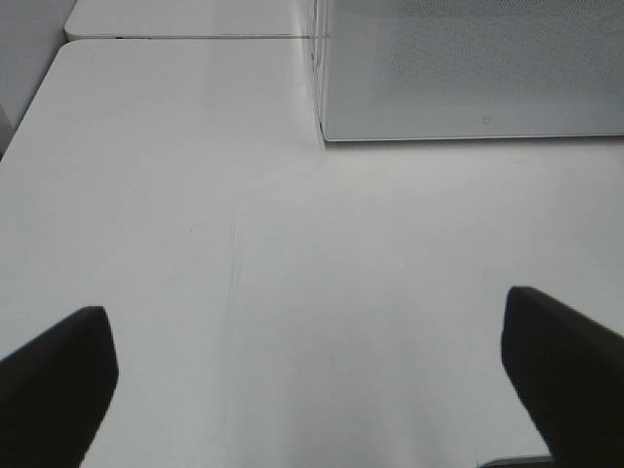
Along the approach vector, what's the offset from the TCP to the microwave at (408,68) in centimeters? 39.3 centimetres
In the left-right direction, how far is the microwave from the fingers in centimeters? 10.2 centimetres right
Looking through the gripper camera, what's the vertical distance between the gripper's aim line and the microwave in centimeters? 3.6 centimetres up
